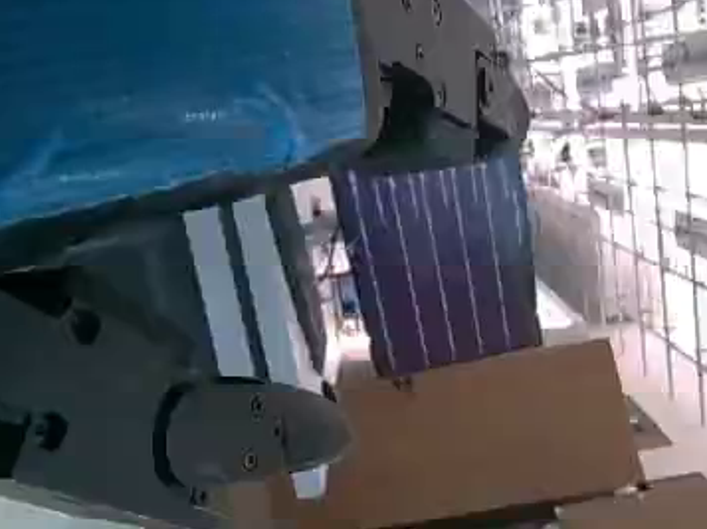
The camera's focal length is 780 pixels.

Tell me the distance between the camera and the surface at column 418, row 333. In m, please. 1.62 metres
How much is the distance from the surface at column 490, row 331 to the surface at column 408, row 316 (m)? 0.18 metres
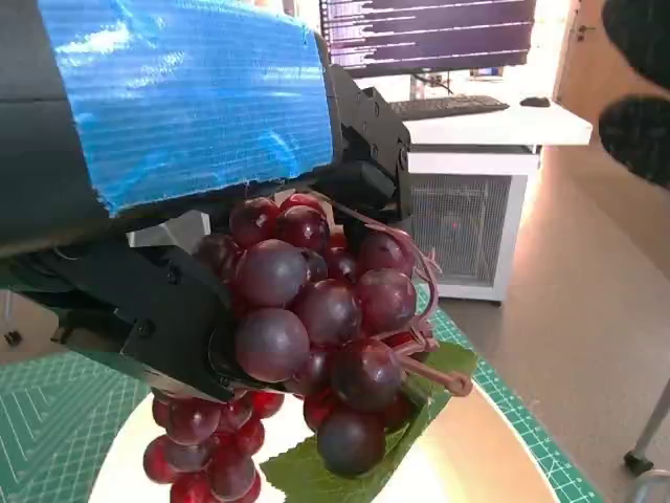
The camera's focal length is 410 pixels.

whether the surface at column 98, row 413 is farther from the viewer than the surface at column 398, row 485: yes
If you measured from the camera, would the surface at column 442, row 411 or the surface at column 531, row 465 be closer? the surface at column 531, row 465
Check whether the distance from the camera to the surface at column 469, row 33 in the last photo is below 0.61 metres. no
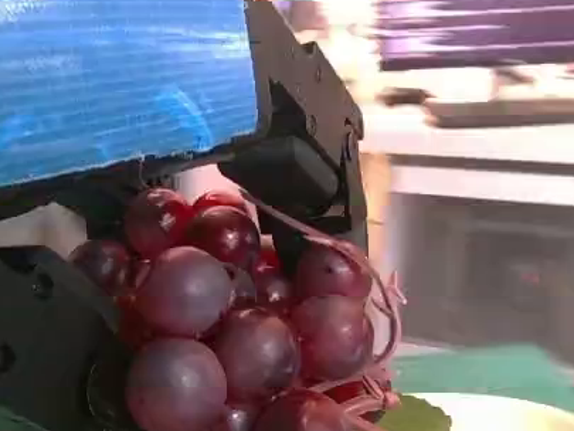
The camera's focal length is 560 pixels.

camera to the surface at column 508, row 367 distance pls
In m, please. 0.44 metres
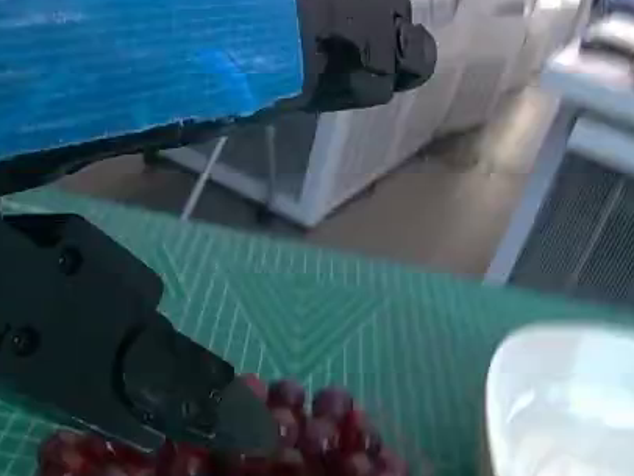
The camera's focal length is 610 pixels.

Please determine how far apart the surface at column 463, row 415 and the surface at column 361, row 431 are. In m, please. 0.11 metres
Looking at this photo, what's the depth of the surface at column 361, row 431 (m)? 0.25 metres
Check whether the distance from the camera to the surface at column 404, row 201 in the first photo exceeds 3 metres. no
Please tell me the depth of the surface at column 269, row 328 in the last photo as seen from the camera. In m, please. 0.37 metres
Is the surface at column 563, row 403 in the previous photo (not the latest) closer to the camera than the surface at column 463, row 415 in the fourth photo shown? no
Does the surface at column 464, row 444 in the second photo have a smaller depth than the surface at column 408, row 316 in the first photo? yes
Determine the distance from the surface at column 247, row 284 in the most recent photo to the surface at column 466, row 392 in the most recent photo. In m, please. 0.15 metres
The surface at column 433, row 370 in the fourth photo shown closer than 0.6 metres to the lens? yes
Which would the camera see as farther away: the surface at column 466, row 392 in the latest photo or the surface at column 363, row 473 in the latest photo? the surface at column 466, row 392 in the latest photo
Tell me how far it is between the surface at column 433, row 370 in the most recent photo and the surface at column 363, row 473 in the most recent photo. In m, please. 0.15 metres
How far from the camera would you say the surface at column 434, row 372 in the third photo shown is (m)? 0.43 metres
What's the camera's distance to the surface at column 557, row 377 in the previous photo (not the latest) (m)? 0.43 metres
